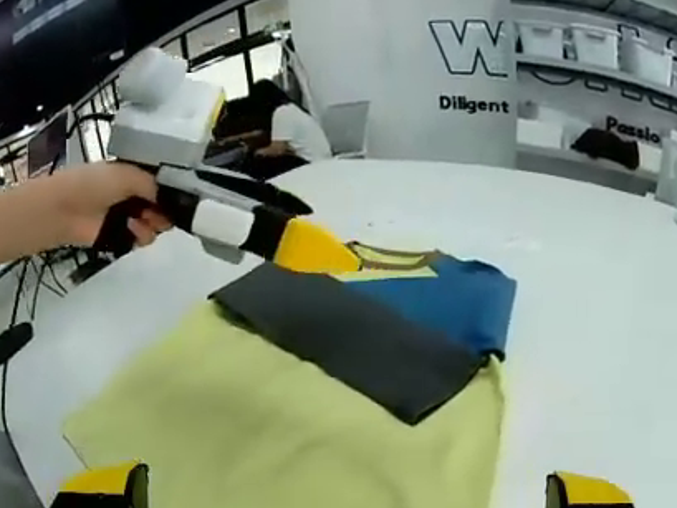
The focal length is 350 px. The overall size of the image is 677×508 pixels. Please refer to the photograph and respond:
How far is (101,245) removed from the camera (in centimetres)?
19.8

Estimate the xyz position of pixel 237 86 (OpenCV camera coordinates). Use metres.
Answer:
(-1.120, -1.953, 3.558)

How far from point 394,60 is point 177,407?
2.80 meters

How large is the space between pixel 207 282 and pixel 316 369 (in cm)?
25.9

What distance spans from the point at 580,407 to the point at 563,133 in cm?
207.6

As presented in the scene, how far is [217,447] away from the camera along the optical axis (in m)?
0.22

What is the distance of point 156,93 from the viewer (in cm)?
17.5

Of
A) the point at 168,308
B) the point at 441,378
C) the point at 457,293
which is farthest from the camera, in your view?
the point at 168,308

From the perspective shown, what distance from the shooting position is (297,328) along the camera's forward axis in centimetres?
34.1

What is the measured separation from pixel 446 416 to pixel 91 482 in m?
0.23

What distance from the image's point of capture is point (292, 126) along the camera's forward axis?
6.826 feet

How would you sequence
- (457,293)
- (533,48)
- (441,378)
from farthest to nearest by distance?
(533,48)
(457,293)
(441,378)

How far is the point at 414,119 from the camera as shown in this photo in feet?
8.45

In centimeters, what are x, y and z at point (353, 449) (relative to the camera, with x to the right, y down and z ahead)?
(1.1, 13.3, 21.2)

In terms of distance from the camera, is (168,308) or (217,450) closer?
(217,450)

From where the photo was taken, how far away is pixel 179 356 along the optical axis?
324mm

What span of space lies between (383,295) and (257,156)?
201.9 cm

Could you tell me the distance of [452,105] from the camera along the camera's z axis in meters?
2.41

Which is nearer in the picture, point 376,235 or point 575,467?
point 575,467

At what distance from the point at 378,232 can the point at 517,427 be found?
39.5 cm

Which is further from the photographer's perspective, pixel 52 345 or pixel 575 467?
pixel 52 345

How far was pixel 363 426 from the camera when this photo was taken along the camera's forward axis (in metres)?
0.23

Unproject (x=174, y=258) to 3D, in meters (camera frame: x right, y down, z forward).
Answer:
(-0.295, 0.001, 0.583)
